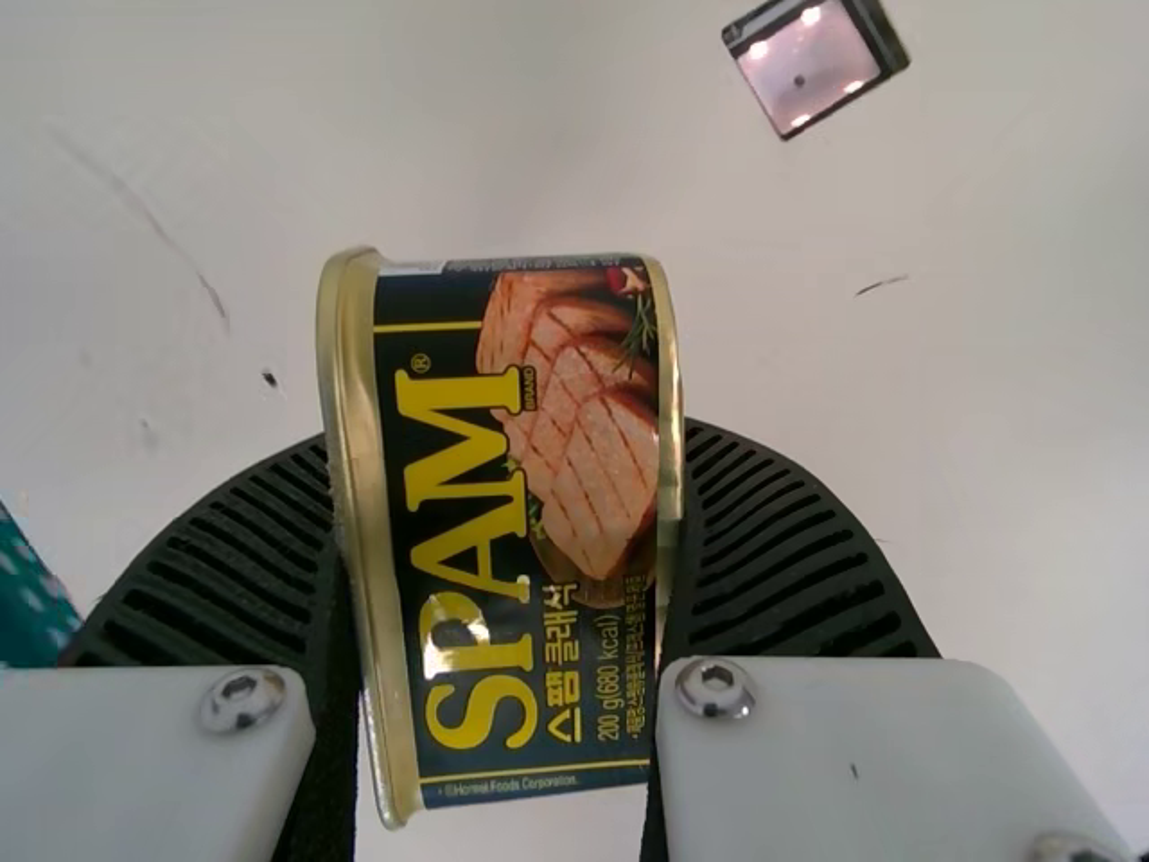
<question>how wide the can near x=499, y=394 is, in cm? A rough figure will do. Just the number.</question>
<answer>5</answer>
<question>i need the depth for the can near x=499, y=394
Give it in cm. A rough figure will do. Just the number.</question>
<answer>10</answer>
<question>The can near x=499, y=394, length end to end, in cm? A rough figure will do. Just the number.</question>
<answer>8</answer>
